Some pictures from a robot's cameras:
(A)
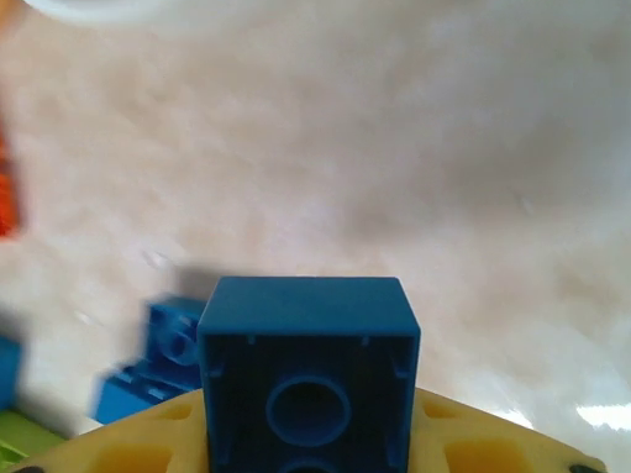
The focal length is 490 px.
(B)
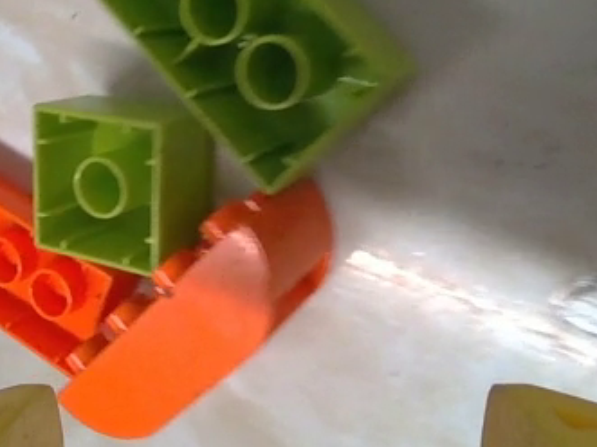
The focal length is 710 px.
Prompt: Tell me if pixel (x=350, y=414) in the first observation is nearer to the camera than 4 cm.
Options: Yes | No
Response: No

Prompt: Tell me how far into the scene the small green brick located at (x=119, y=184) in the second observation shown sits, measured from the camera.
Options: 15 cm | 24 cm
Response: 15 cm

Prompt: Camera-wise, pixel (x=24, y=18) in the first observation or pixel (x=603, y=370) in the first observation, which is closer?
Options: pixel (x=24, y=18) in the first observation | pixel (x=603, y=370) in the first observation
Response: pixel (x=603, y=370) in the first observation

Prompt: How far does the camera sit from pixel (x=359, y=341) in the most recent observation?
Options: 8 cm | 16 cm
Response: 16 cm

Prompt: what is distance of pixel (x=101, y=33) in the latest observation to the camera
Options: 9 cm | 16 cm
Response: 16 cm

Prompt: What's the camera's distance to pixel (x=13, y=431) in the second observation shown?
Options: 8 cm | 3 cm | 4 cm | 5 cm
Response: 8 cm

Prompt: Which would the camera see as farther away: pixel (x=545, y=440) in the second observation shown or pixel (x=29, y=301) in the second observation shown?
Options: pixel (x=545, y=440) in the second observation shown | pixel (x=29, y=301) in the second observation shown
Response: pixel (x=29, y=301) in the second observation shown

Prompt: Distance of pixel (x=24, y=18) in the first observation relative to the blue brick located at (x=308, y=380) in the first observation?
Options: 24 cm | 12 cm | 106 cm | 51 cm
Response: 24 cm

